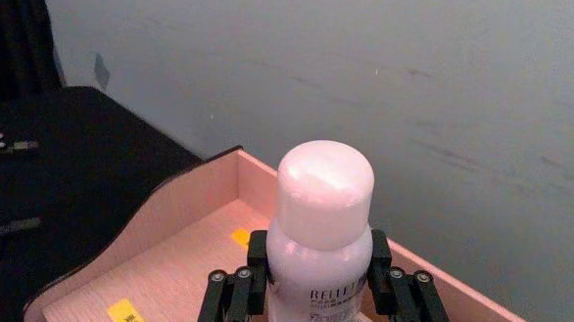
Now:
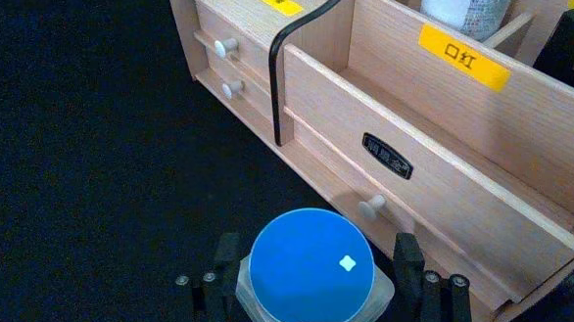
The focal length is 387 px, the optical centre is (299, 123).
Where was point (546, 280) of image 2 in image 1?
out of view
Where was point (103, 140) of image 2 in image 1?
out of view
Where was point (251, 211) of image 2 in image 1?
out of view
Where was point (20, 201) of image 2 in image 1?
out of view
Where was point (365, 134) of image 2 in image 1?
out of view
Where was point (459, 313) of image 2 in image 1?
on the gripper
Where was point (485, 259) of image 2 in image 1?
out of view
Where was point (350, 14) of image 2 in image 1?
out of view
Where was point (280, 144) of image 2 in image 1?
out of view
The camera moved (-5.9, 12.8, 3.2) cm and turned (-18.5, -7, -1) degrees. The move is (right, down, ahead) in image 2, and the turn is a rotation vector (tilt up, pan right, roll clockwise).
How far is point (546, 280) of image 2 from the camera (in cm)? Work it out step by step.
In image 1: out of view, so can't triangulate
Estimated depth ≈ 14.7 cm
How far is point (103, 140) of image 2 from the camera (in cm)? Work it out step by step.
In image 1: out of view, so can't triangulate
Estimated depth ≈ 28.4 cm
